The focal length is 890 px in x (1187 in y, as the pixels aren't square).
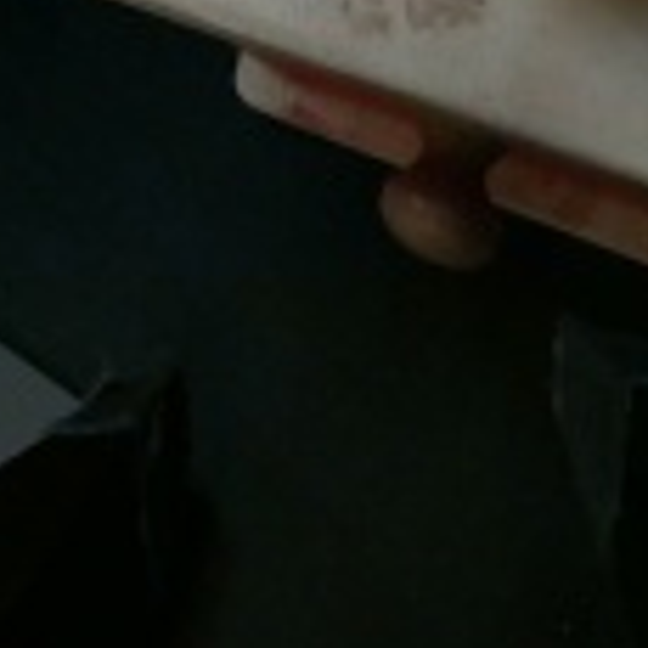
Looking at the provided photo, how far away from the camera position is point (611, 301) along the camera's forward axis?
0.191 meters

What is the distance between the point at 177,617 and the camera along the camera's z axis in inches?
8.83

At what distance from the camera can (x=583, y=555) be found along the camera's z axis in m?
0.191

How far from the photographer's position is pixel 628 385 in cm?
11.7
